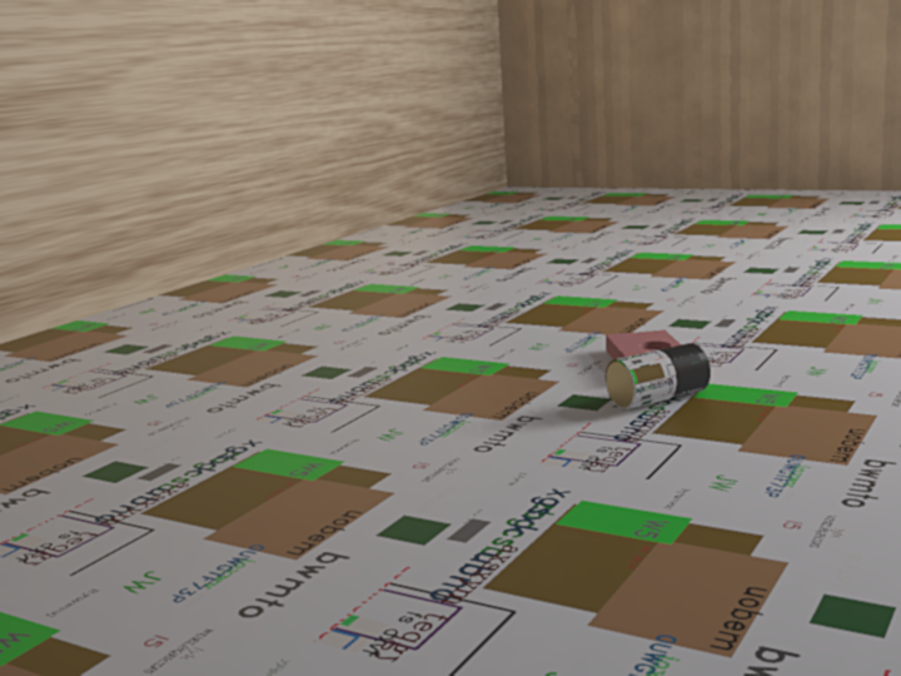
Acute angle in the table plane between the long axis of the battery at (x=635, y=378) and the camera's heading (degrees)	63
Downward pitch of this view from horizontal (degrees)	15
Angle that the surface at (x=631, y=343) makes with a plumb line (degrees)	90
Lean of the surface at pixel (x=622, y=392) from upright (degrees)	0
